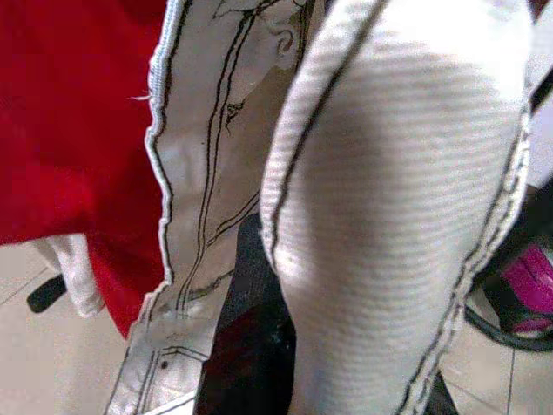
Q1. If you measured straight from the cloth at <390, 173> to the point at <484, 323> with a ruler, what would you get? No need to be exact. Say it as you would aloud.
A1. one thousand nine millimetres

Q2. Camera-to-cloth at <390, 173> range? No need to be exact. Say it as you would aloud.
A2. fifty-seven millimetres

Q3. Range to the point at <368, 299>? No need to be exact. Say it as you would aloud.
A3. sixty-three millimetres

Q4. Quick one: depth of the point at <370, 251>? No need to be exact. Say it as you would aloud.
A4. sixty-one millimetres

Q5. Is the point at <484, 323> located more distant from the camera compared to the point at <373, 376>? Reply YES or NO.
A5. YES

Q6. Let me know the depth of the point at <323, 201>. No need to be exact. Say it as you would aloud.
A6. sixty-two millimetres

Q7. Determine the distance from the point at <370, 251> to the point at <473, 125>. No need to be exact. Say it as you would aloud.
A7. twenty-six millimetres

